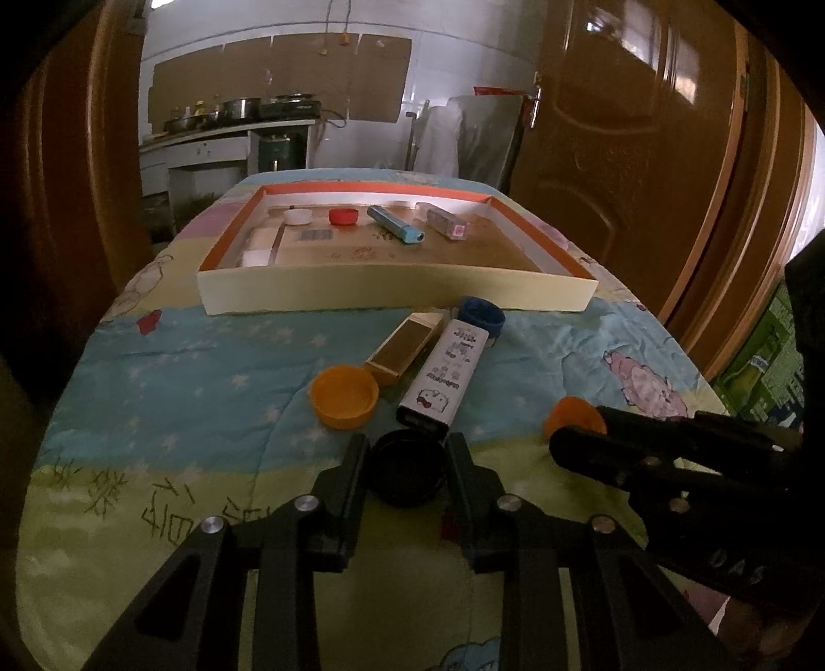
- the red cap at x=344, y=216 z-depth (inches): 11
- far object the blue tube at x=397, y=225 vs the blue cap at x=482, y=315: blue tube
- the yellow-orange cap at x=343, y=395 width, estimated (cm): 3
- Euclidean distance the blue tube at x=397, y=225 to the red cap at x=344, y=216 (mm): 56
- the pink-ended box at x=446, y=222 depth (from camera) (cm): 29
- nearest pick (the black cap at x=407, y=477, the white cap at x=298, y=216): black cap
